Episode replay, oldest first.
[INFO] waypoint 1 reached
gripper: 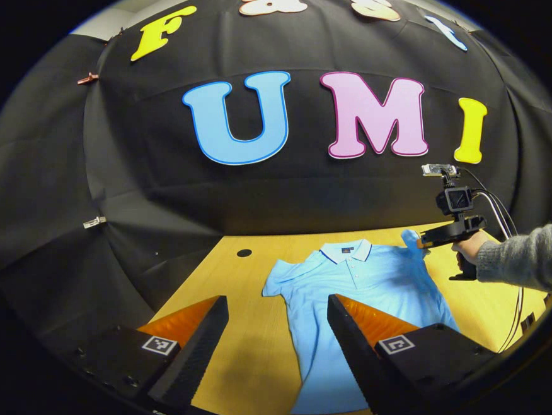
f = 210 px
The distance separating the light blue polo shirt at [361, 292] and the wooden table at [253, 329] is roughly 281 mm.
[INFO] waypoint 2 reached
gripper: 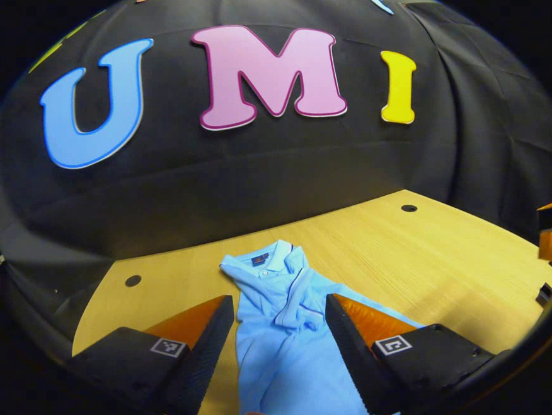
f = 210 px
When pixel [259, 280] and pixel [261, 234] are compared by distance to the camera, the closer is pixel [259, 280].
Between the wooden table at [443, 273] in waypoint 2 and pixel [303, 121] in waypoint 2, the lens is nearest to the wooden table at [443, 273] in waypoint 2.
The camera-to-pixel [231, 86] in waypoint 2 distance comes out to 333 mm.
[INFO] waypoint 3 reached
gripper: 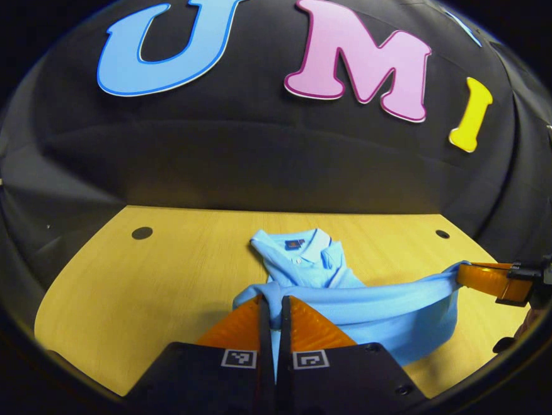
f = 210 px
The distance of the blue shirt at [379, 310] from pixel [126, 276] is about 395 mm.
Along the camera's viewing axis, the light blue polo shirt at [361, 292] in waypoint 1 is 437 mm out.
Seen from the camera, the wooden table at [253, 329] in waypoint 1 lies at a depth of 367 mm.
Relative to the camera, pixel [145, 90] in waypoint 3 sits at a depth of 252 mm.
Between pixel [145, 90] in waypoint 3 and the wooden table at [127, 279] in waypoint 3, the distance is 394 mm.
